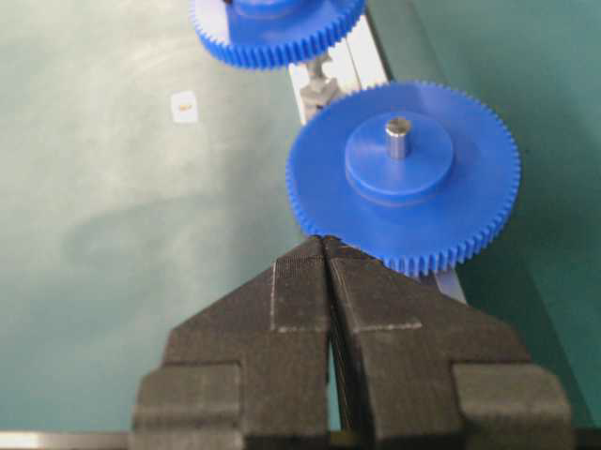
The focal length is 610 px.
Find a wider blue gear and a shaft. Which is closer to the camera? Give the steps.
Wider blue gear: at (404, 178), depth ≈ 30.0 cm
Shaft: at (323, 68), depth ≈ 40.7 cm
Compare the depths: 30.0 < 40.7
Closer: wider blue gear
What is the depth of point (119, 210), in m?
0.393
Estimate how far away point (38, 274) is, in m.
0.376
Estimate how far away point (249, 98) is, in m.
0.428
